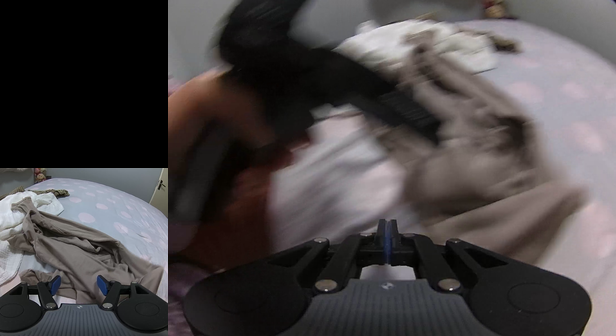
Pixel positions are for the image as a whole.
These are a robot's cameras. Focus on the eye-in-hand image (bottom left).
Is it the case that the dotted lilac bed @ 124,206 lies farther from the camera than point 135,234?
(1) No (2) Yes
2
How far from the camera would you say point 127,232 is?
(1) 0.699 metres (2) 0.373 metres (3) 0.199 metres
2
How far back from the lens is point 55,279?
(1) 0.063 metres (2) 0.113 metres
2
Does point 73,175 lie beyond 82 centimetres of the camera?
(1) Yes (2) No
1
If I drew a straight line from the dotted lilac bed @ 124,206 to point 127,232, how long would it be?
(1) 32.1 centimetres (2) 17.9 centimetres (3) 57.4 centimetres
1
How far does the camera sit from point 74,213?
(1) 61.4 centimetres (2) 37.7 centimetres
2
